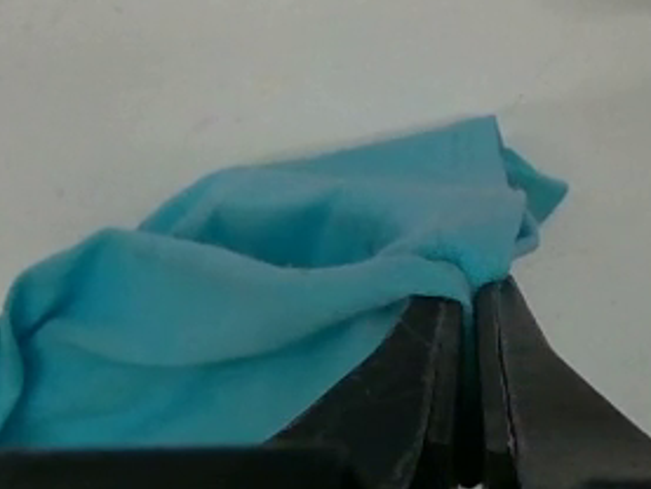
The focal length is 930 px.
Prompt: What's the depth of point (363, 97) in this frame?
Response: 18.0 inches

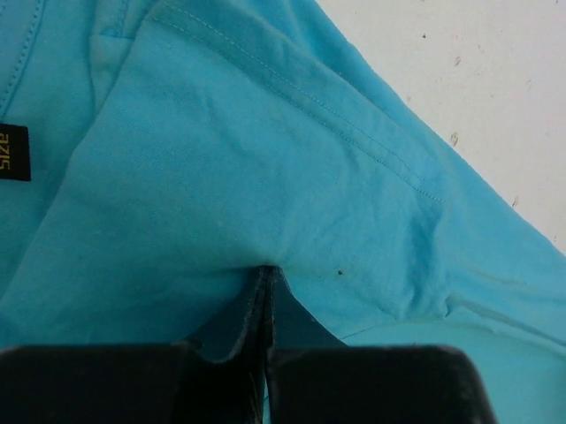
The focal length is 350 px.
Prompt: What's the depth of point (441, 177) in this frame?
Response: 7.7 inches

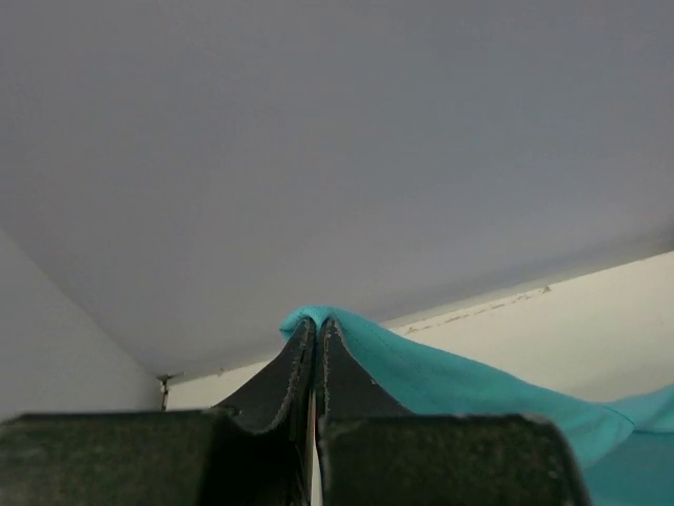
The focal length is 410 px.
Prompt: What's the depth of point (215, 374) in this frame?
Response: 27.5 inches

